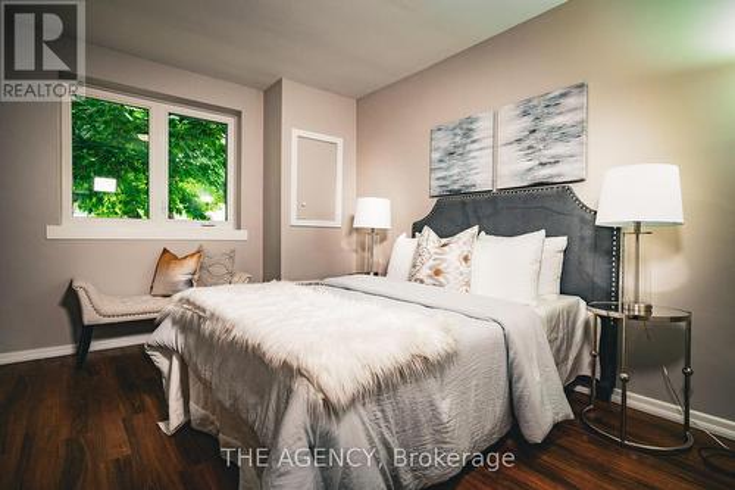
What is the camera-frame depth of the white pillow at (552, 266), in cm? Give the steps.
Edges: (556, 236), (547, 295)
Actual span parallel to the image plane ≈ 37.5 cm
Span in the image = √((556 - 547)² + (295 - 236)²) = 60 px
Focal length ≈ 360 px
Depth = focal length · actual span / span in the image = 360 · 37.5 / 60 = 225.0 cm
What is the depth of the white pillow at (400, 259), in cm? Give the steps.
Edges: (406, 234), (395, 279)
Actual span parallel to the image plane ≈ 37.0 cm
Span in the image = √((406 - 395)² + (279 - 234)²) = 46 px
Depth = focal length · actual span / span in the image = 360 · 37.0 / 46 = 289.6 cm
